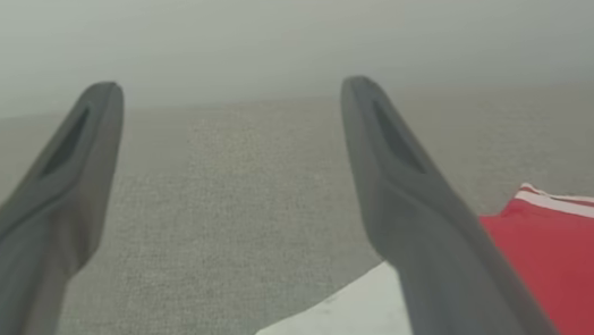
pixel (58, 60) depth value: 0.62 metres
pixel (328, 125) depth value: 0.44 metres
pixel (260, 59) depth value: 0.64 metres
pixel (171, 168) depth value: 0.40 metres
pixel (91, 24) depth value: 0.60 metres
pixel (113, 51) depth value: 0.62 metres
